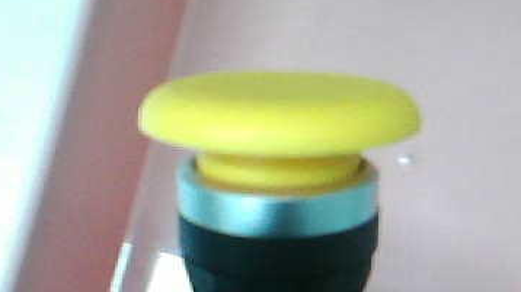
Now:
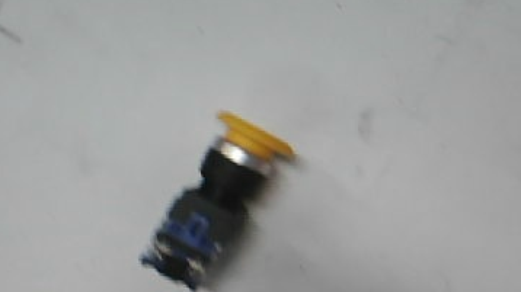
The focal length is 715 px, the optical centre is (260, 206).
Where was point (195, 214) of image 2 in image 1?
out of view
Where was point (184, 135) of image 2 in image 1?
out of view
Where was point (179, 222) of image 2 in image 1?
out of view
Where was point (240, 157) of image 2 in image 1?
out of view
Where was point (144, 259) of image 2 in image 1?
out of view
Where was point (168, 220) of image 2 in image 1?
out of view
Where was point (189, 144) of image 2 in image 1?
out of view
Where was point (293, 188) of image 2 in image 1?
out of view
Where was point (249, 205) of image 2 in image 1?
out of view
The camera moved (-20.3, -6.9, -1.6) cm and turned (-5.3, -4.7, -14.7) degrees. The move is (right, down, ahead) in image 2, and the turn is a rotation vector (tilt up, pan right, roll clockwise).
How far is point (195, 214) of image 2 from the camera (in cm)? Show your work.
Same point in image 1: out of view, so can't triangulate
Estimated depth ≈ 30.3 cm
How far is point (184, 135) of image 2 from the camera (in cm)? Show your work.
Same point in image 1: out of view, so can't triangulate
Estimated depth ≈ 34.2 cm
